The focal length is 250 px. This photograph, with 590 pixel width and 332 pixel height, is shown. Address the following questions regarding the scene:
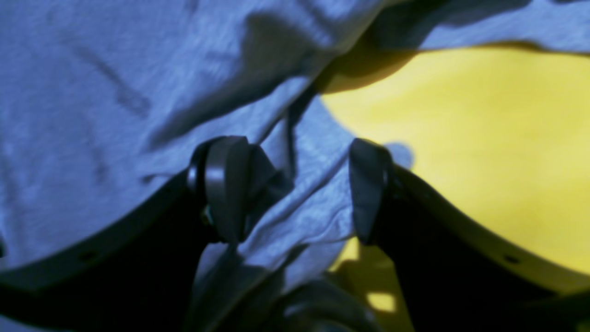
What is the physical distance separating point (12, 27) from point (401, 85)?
316mm

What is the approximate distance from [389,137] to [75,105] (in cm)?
22.4

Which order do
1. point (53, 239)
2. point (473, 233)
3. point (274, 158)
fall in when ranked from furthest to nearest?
point (53, 239) → point (274, 158) → point (473, 233)

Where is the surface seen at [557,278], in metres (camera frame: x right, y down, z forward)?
(0.049, 0.021, 0.046)

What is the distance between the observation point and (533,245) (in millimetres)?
123

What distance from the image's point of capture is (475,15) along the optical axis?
0.427 ft

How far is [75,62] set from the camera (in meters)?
0.191

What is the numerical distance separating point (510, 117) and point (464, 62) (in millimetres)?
37

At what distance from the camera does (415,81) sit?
0.140 metres

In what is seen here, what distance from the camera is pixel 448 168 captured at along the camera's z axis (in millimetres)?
134

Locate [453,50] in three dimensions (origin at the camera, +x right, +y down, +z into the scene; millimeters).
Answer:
(87, -64, 138)

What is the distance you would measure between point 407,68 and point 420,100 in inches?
0.78

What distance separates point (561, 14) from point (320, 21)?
0.412ft

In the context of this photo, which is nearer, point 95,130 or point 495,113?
point 495,113

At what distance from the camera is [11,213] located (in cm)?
19.1

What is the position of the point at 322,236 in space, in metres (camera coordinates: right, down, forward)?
(0.013, 0.034, 0.122)

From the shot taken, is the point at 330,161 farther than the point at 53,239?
No

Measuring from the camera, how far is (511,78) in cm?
13.1

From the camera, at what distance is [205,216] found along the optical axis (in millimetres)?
87

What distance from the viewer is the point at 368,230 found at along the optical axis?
0.095m

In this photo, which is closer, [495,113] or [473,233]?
[473,233]

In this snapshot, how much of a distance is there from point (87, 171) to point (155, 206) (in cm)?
15.5

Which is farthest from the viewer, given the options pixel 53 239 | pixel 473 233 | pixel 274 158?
pixel 53 239
